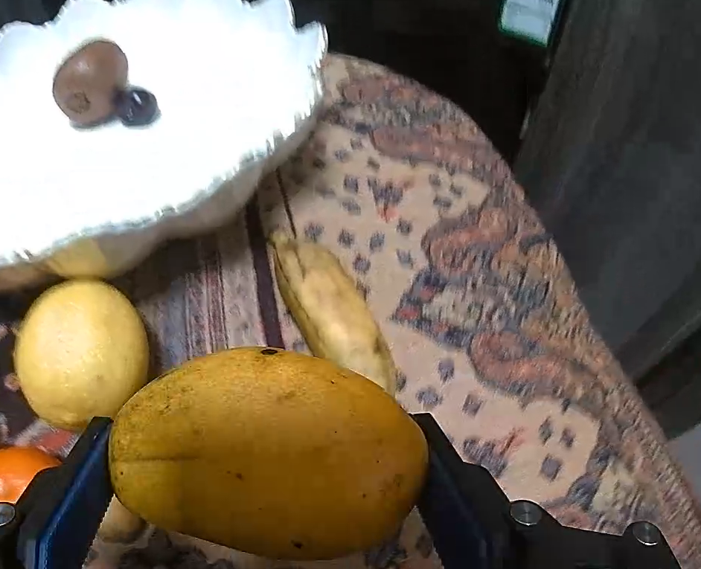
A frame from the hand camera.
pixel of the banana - <333, 314>
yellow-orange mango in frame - True
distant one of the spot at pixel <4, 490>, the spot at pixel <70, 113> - The spot at pixel <70, 113>
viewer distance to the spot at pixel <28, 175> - 23.7 cm
